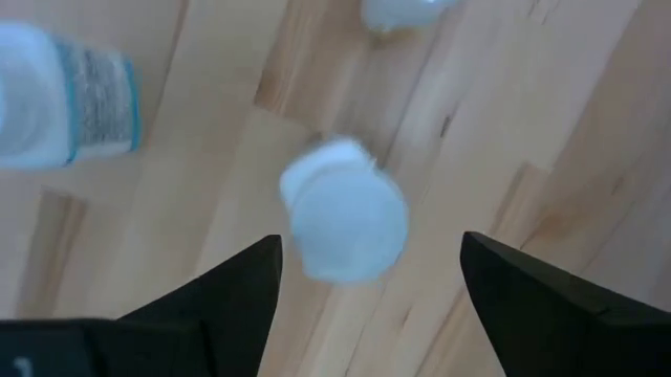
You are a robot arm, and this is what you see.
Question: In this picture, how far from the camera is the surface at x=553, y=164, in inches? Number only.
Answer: 8.0

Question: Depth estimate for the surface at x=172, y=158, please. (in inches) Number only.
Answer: 7.2

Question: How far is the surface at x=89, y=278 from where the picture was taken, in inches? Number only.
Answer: 7.6

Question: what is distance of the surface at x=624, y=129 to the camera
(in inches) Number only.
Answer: 8.0

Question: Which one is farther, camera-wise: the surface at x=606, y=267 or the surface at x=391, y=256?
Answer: surface at x=606, y=267

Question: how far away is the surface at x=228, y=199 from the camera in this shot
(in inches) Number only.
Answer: 7.5

